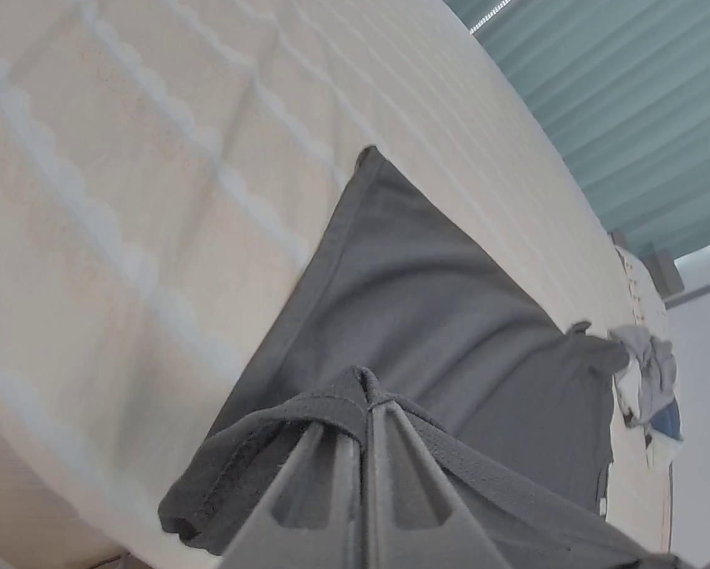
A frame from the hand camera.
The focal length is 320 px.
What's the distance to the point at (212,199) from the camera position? ~0.169 m.
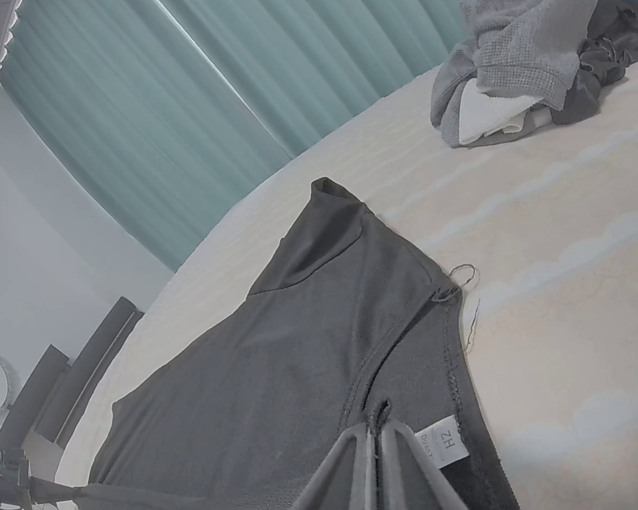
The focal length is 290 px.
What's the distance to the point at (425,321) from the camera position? ~0.151 m.
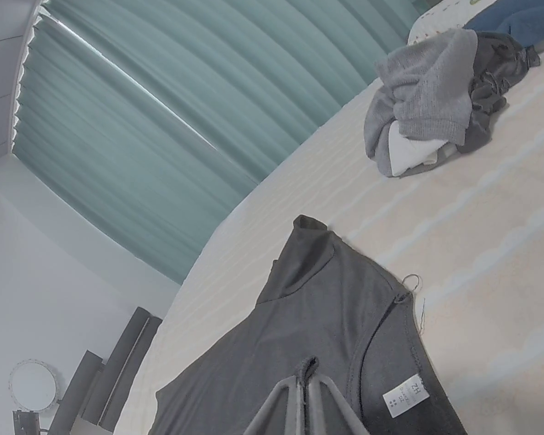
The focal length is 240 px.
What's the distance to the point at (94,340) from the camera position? ~1.731 m.
